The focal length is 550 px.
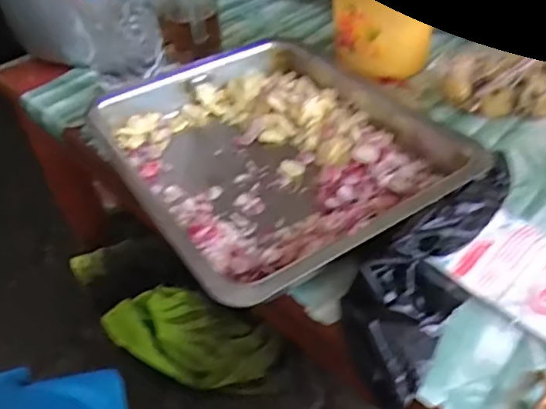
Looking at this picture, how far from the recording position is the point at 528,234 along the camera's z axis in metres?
0.43

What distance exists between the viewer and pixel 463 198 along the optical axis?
0.43m

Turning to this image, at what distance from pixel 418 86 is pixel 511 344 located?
0.34 metres

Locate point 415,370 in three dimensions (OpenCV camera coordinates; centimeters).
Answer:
(9.6, 11.2, 37.1)

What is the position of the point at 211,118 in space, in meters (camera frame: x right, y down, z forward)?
(-0.069, -0.097, 0.616)

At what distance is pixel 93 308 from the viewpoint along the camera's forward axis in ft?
2.85

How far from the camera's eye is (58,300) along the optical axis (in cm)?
95.1

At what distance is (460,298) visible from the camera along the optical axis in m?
0.42

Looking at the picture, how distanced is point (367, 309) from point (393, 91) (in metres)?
0.30

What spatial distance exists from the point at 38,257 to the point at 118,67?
423 mm

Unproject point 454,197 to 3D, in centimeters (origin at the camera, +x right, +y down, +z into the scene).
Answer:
(14.0, -0.5, 42.4)

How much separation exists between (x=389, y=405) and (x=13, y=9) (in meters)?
0.64

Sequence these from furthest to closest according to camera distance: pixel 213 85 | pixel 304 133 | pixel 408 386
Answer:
pixel 213 85 > pixel 304 133 > pixel 408 386

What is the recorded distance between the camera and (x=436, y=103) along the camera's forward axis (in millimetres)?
597

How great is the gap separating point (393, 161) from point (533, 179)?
0.421 feet

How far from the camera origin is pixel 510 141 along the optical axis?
1.792 feet

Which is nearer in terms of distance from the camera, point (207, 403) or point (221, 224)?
point (221, 224)

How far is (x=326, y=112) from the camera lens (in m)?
0.58

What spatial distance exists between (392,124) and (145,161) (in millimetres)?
251

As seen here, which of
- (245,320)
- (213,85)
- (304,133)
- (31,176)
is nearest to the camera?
(304,133)

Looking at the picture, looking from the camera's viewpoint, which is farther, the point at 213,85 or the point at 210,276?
the point at 213,85

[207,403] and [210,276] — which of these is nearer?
[210,276]

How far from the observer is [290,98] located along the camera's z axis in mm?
589
